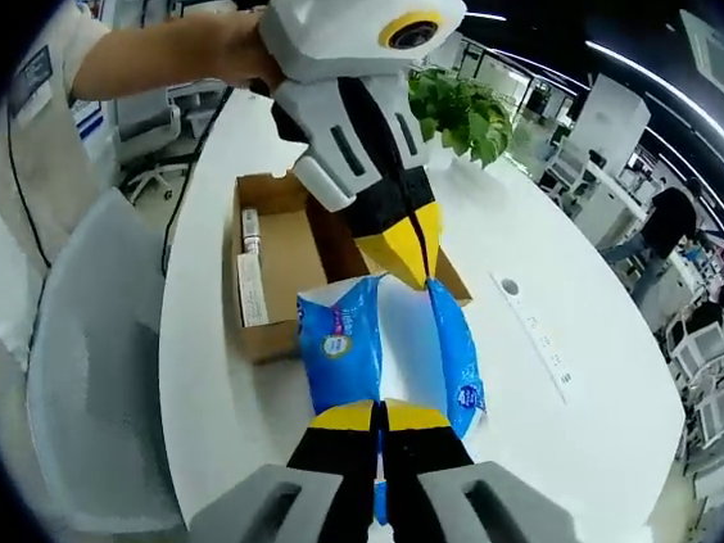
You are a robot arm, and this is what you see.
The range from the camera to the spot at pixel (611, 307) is 0.497 metres.
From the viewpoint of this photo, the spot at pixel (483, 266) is 0.490 metres away.
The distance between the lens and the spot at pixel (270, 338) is 0.260 metres.
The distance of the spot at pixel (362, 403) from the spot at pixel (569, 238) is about 0.885 metres.
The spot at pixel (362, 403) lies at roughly 0.106 metres from the camera.
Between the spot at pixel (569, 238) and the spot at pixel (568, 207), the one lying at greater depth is the spot at pixel (568, 207).
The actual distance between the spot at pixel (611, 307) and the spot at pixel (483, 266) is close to 0.455 metres.
